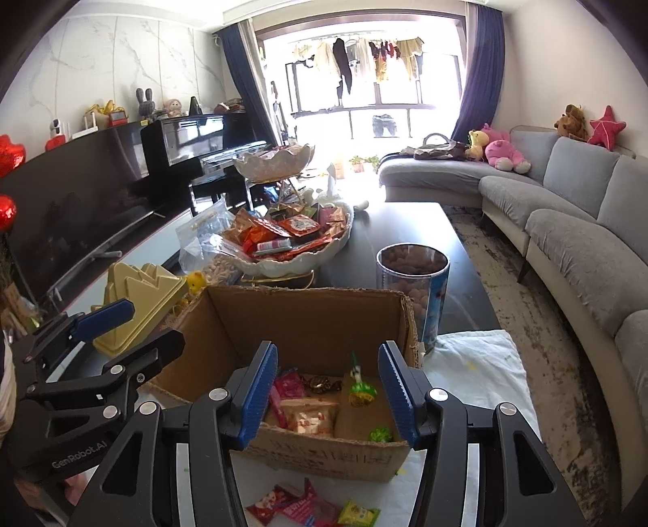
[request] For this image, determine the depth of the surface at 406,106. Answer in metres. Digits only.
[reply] 2.93
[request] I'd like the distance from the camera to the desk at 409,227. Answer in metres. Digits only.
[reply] 0.70
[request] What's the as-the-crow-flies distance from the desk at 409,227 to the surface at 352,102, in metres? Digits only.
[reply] 3.58
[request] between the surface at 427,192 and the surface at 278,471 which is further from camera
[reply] surface at 427,192
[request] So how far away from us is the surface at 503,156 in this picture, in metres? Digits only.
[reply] 1.49
